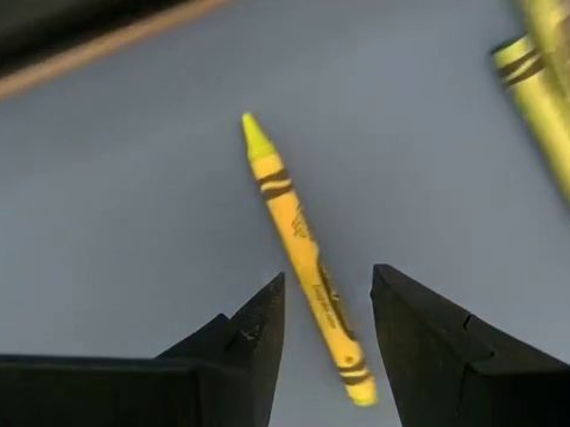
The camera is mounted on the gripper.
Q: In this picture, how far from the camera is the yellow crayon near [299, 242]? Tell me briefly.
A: From the viewpoint of this photo, the yellow crayon near [299, 242] is 11 centimetres away.
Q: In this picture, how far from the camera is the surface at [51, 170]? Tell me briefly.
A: From the viewpoint of this photo, the surface at [51, 170] is 11 centimetres away.
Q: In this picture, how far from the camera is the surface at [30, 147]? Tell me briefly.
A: From the viewpoint of this photo, the surface at [30, 147] is 10 centimetres away.
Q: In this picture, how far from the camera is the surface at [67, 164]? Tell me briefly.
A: From the viewpoint of this photo, the surface at [67, 164] is 11 centimetres away.
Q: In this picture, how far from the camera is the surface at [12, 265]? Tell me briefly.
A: From the viewpoint of this photo, the surface at [12, 265] is 11 centimetres away.
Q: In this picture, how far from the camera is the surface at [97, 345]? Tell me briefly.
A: From the viewpoint of this photo, the surface at [97, 345] is 11 centimetres away.
